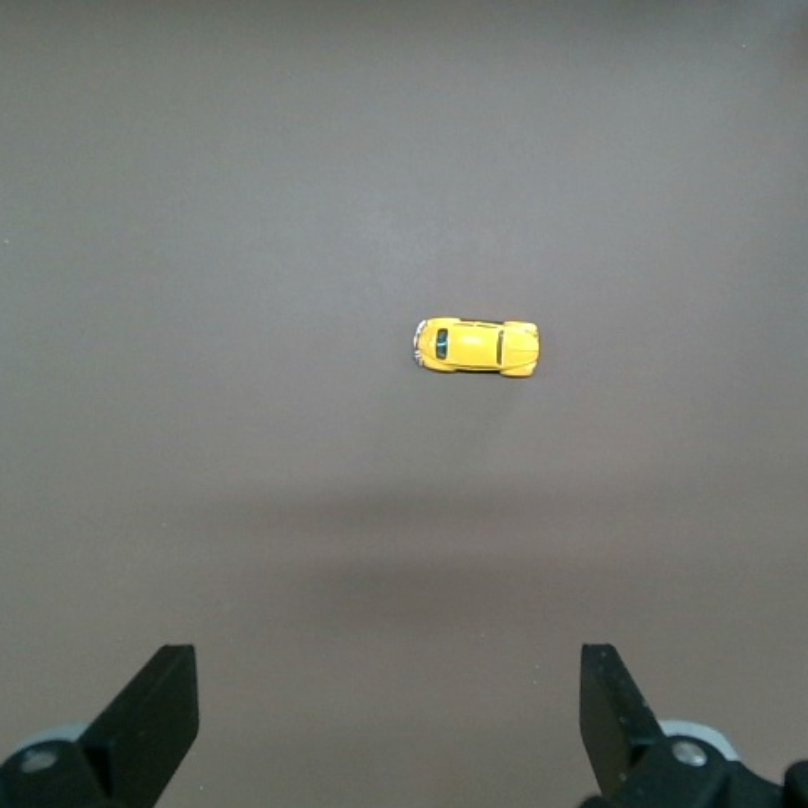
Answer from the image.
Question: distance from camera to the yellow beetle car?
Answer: Roughly 55.9 cm from the viewpoint.

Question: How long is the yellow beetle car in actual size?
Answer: Somewhere around 10.7 cm.

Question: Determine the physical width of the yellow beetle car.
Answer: It's about 4.4 cm across.

